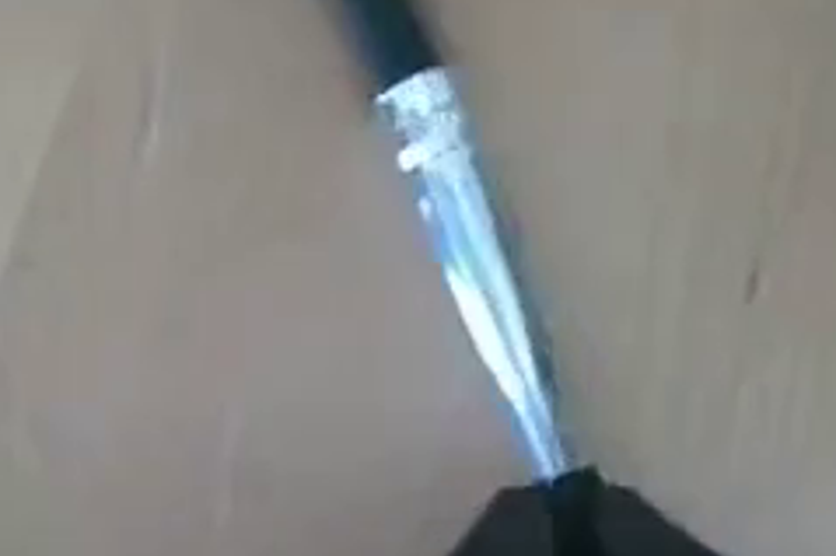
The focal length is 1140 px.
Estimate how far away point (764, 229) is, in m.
0.111
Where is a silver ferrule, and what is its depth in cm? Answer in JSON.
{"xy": [421, 110], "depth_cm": 10.8}
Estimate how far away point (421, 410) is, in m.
0.105
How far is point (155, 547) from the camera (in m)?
0.101
